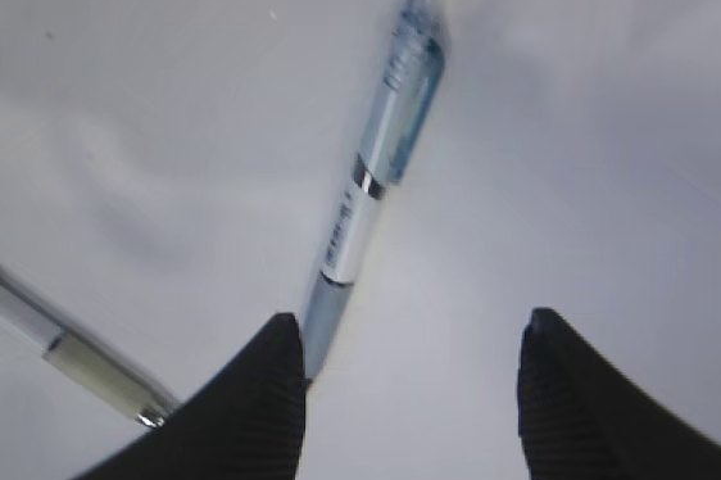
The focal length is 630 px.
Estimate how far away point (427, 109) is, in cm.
18.0
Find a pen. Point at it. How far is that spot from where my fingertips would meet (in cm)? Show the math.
Where the fingertips would meet: at (407, 327), depth ≈ 12.1 cm
Pen: at (415, 66), depth ≈ 17.2 cm
Ahead = object depth - fingertip depth = 17.2 - 12.1 = 5.1 cm
Right of the fingertips ≈ 0.2 cm
Down from the fingertips ≈ -6.1 cm
Straight-line distance = sqrt(ahead^2 + right^2 + down^2) = sqrt(5.1^2 + 0.2^2 + (-6.1)^2) = 8.0 cm
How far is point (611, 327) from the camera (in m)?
0.20
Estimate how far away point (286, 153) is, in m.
0.20
